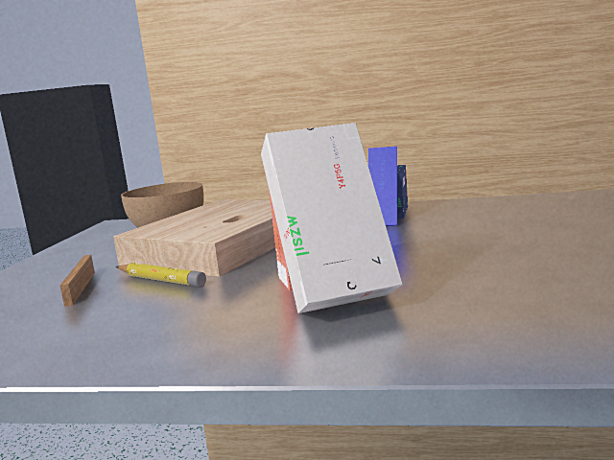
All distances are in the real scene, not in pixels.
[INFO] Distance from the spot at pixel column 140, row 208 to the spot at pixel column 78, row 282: 0.22 m
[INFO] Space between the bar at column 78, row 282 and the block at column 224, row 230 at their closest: 0.03 m
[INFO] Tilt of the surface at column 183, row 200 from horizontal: 86°
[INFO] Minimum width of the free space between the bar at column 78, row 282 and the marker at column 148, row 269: 0.03 m
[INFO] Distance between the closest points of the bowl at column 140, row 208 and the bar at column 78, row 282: 0.15 m
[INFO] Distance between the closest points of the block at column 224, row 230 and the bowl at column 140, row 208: 0.01 m
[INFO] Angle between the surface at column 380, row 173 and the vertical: 33°
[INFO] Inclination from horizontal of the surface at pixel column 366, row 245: 59°
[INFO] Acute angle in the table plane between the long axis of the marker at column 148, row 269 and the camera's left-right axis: 34°
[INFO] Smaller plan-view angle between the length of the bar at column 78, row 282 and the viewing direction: 8°
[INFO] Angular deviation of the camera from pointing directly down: 76°
